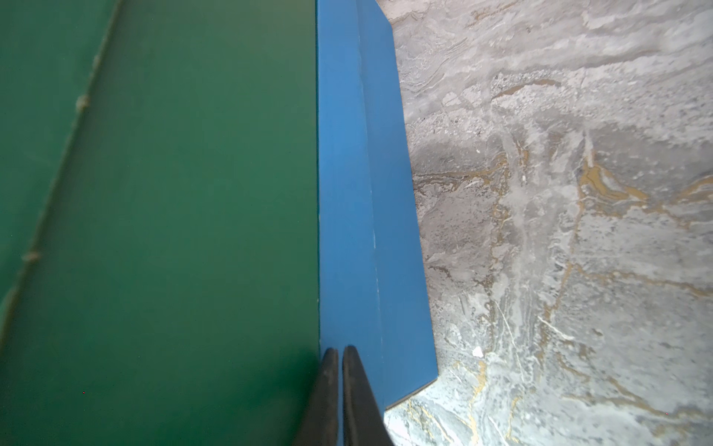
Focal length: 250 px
[request] How far do the arm's fingertips sit from the blue box at (359, 193)? (Unit: millimeters)
[reply] 81 millimetres away.
[request] Figure out the distance from the fingertips to the green box at (192, 193). (Unit: millimeters)
[reply] I'd put it at 76 millimetres.
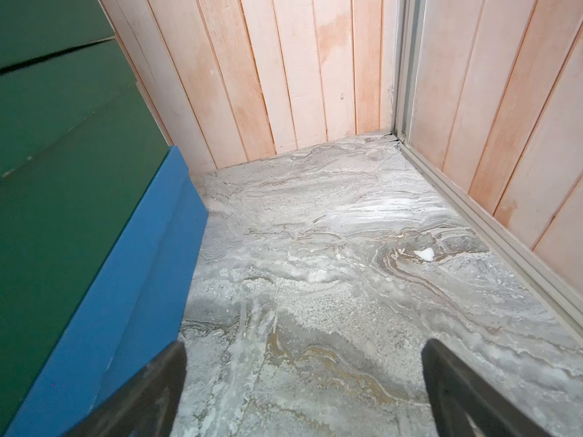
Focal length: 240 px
[request] How far do the arm's fingertips sit from the blue box at (122, 283)? (Unit: millimeters)
[reply] 196 millimetres away.
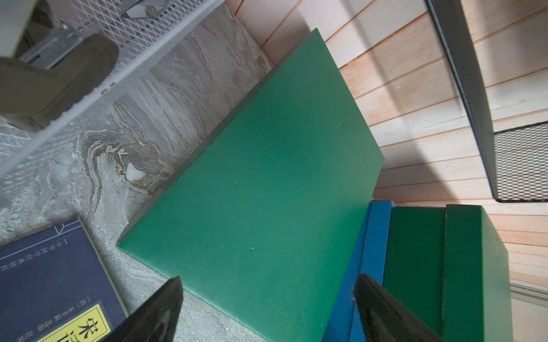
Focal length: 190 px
[request] How far do the arm's fingertips sit from the unstacked green shoebox at (267, 193)? (Unit: millimeters)
[reply] 111 millimetres away.
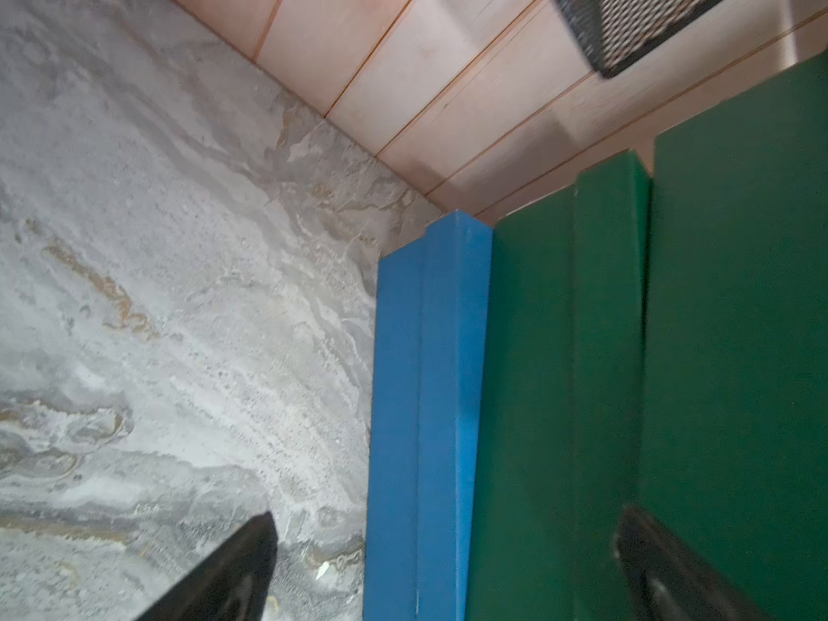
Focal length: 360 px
[request] How far do the arm's fingertips sit from the blue box at (421, 410)? (Unit: millimeters)
[reply] 185 millimetres away.
